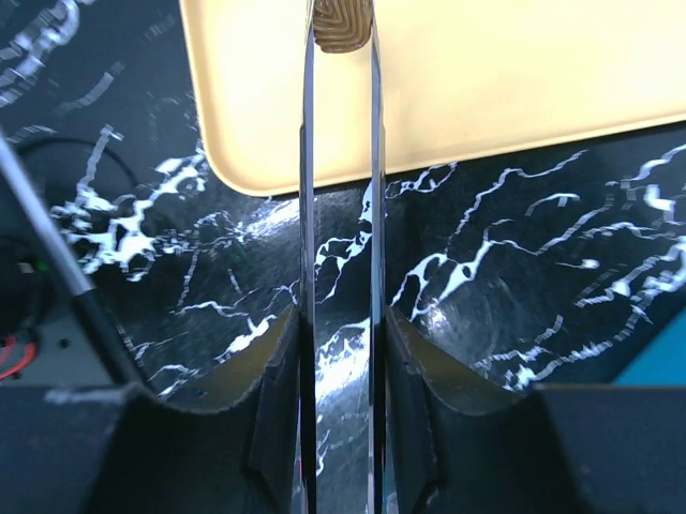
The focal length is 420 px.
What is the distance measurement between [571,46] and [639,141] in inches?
2.45

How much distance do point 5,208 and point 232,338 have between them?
16.3 cm

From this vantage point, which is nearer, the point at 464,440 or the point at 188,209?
the point at 464,440

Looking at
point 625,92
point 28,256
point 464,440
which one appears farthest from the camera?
point 28,256

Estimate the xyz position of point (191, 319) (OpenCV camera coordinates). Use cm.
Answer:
(-9.5, 3.5, 25.5)

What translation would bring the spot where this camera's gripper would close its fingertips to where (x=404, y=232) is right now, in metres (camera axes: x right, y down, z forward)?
(0.034, -0.036, 0.089)

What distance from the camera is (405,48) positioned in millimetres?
232

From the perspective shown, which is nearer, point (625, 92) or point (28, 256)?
point (625, 92)

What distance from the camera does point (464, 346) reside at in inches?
9.29

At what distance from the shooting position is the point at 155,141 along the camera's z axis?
25.4 cm

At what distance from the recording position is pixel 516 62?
22.5 centimetres

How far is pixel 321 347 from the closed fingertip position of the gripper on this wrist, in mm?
102

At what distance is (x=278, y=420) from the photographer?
0.083 meters

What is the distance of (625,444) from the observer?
0.031m

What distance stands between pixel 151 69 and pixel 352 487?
0.279 metres

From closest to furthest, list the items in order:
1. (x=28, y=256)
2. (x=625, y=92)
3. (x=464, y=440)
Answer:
1. (x=464, y=440)
2. (x=625, y=92)
3. (x=28, y=256)

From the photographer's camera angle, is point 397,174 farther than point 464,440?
Yes

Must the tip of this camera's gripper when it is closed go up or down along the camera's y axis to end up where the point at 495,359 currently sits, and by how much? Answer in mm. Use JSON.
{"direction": "down", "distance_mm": 35}

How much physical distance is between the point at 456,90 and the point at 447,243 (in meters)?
0.084

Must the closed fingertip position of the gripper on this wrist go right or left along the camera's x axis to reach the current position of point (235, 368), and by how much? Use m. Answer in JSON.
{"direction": "left", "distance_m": 0.022}

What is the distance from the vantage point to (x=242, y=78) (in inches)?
9.57

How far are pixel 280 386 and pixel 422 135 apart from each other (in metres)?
0.182

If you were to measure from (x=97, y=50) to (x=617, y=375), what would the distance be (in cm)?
36.0

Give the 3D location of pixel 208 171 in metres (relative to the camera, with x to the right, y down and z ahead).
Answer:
(-0.083, -0.054, 0.250)

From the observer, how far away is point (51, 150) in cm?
26.2

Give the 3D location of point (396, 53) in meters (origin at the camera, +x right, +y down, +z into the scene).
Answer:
(0.027, -0.116, 0.233)

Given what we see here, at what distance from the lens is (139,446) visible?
36 mm
